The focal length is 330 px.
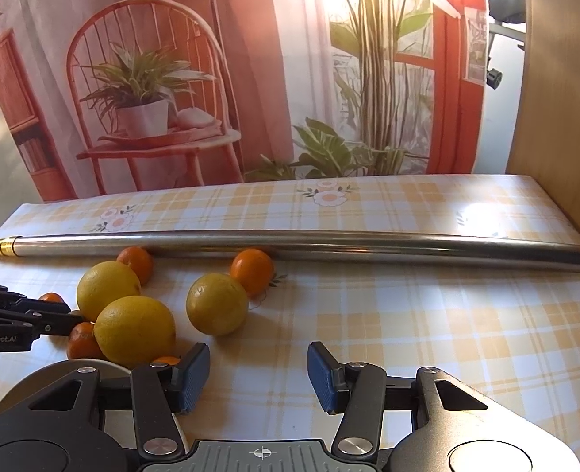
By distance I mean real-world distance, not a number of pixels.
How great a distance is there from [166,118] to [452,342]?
2.267ft

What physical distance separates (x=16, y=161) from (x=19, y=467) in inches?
53.68

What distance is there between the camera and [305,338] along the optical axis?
0.24 meters

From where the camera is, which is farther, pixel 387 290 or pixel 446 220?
pixel 446 220

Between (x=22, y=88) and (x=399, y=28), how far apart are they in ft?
2.99

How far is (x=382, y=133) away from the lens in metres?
0.62

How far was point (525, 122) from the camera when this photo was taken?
390 mm

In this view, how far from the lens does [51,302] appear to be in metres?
0.23

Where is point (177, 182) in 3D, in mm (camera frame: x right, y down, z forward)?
(-273, -135, 773)

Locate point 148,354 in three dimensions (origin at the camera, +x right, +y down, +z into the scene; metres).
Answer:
(-0.096, 0.079, 0.200)

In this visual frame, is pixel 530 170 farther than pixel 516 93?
No

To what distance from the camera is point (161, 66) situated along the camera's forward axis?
0.59 m

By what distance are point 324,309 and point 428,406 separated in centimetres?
19.2

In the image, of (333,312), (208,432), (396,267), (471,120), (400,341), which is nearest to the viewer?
(208,432)

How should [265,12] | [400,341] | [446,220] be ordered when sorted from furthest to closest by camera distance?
[265,12] > [446,220] > [400,341]

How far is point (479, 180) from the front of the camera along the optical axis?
40.3cm

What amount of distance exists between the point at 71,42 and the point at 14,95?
0.28m

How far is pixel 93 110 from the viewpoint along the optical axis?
0.67 m

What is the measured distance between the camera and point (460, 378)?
0.640 ft

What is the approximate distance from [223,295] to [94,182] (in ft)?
2.60

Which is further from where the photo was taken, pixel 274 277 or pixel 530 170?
pixel 530 170

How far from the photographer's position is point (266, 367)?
22.2cm

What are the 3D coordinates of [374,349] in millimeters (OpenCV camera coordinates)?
(63, 80, 224)
